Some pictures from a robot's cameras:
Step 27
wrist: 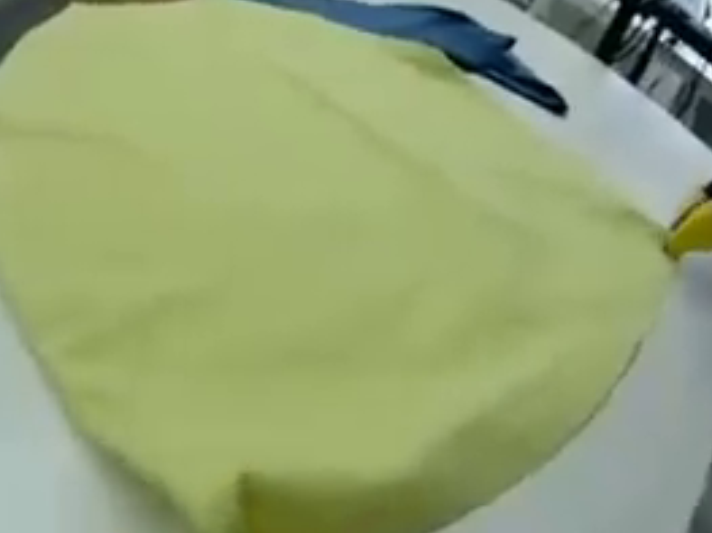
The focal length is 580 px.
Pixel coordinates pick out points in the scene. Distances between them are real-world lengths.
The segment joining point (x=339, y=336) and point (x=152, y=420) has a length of seven centimetres.
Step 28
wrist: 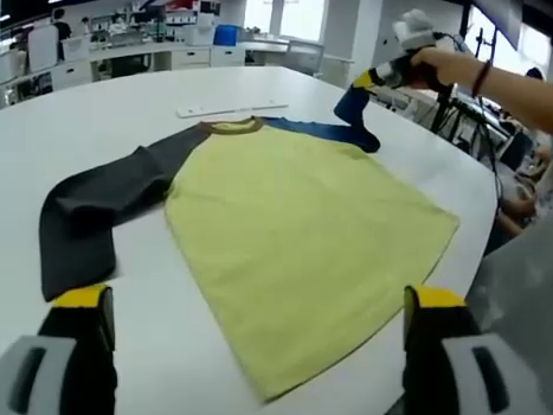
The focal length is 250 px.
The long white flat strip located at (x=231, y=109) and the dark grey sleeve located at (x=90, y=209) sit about forty-two centimetres from each other.
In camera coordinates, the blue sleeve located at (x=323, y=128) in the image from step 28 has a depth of fifty-three centimetres.
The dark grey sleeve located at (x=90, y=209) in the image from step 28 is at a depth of twenty-two centimetres.
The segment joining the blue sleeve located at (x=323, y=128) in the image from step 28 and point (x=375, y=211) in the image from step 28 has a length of twenty-eight centimetres.
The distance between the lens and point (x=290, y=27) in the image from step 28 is four hundred ninety-nine centimetres.
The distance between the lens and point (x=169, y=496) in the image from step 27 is thirteen centimetres.
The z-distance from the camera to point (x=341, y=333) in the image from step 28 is nineteen centimetres.
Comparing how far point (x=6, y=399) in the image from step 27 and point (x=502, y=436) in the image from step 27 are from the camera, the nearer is point (x=6, y=399) in the image from step 27.
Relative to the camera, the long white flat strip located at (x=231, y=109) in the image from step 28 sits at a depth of fifty-five centimetres.
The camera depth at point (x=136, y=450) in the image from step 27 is fourteen centimetres.
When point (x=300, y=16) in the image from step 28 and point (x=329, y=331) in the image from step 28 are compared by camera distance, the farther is point (x=300, y=16) in the image from step 28.
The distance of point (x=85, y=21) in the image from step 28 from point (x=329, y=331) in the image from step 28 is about six hundred fifty centimetres.
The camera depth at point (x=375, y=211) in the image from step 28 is thirty-three centimetres.
